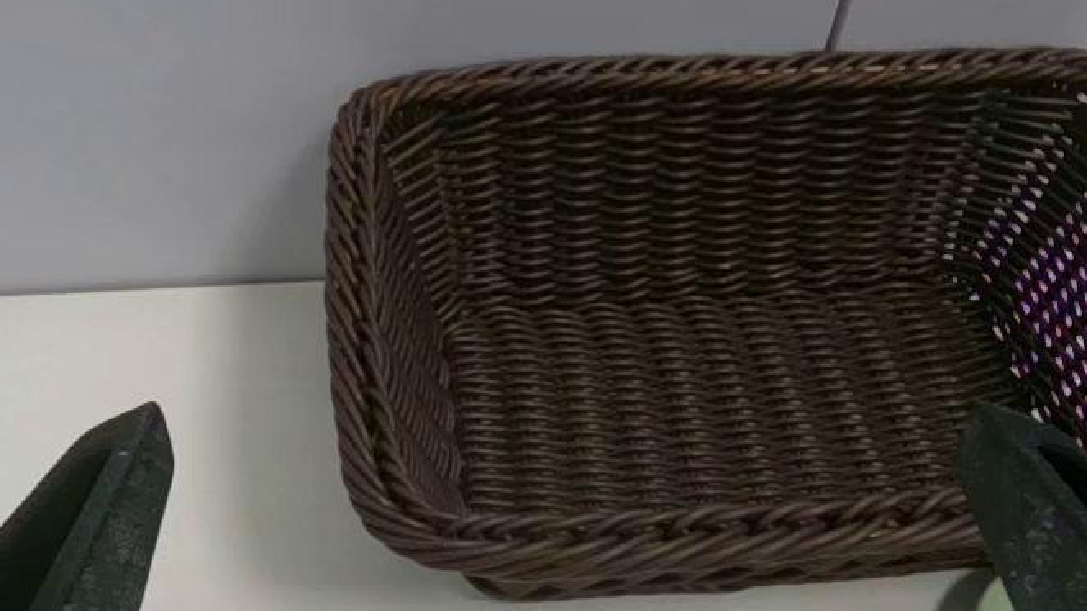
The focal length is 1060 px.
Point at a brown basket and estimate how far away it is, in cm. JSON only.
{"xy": [795, 325], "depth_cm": 43.7}
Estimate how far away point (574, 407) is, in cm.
41.2
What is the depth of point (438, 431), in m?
0.386
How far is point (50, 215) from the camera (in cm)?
42.5
